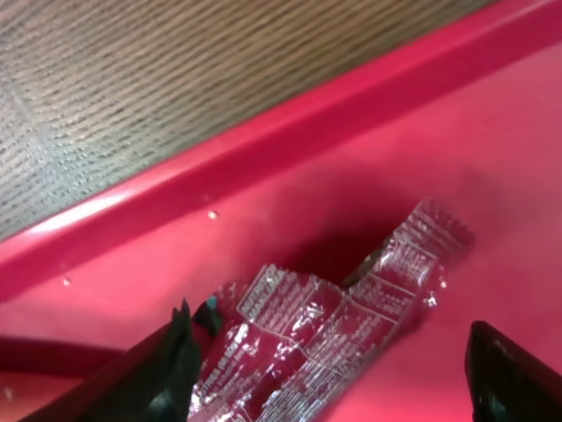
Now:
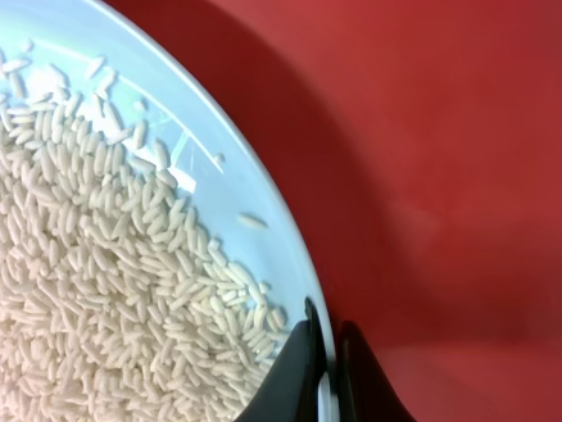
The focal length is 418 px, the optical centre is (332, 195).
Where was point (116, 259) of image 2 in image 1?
out of view
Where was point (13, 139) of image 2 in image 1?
out of view
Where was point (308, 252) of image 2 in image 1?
out of view
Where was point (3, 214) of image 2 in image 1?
out of view
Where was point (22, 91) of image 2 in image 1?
out of view
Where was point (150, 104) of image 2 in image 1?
out of view
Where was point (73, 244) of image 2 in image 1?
out of view
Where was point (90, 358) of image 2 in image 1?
out of view
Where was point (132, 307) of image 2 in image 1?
out of view
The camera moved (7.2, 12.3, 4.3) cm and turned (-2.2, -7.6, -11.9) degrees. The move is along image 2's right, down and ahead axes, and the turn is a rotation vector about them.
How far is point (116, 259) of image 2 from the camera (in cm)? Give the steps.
In image 1: out of view, so can't triangulate
Depth by eye ≈ 10.2 cm
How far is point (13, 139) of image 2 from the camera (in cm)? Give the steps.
In image 1: out of view, so can't triangulate
Depth by eye ≈ 9.9 cm
